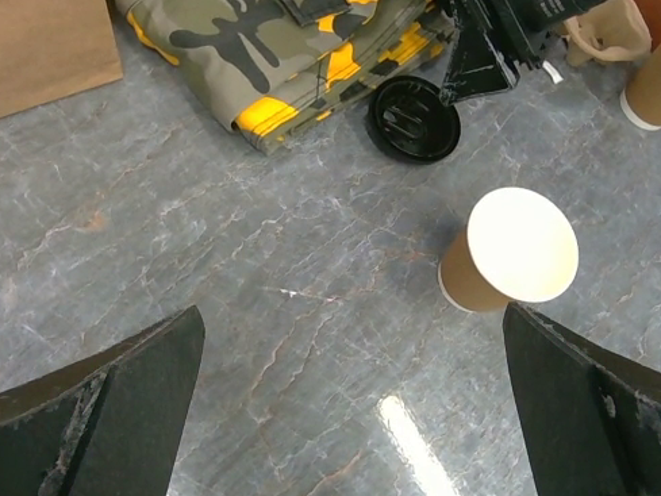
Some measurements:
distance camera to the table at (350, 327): 0.427 meters
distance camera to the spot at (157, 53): 0.481 meters
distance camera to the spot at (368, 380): 0.415 meters
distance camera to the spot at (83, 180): 0.428 meters
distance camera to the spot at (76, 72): 0.432 meters
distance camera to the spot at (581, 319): 0.470 meters
